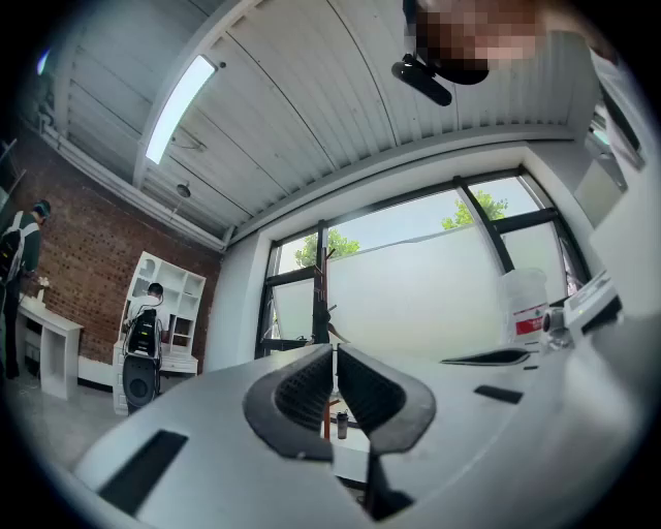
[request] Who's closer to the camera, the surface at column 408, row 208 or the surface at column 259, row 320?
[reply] In the depth comparison of the surface at column 408, row 208 and the surface at column 259, row 320, the closer one is the surface at column 408, row 208.
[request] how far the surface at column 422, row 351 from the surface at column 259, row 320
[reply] From the surface at column 422, row 351 to the surface at column 259, row 320 it is 1.77 meters.
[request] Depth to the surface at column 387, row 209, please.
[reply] The depth of the surface at column 387, row 209 is 1.59 meters.
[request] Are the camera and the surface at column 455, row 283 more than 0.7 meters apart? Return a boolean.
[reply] True
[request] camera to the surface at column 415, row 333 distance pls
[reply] The surface at column 415, row 333 has a depth from the camera of 1.06 meters.
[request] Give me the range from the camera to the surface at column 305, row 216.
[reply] The camera is separated from the surface at column 305, row 216 by 1.82 meters.
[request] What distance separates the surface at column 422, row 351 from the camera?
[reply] The surface at column 422, row 351 is at a depth of 0.98 meters.
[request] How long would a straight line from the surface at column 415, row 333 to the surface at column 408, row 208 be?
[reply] As the crow flies, the surface at column 415, row 333 to the surface at column 408, row 208 is 1.20 meters.
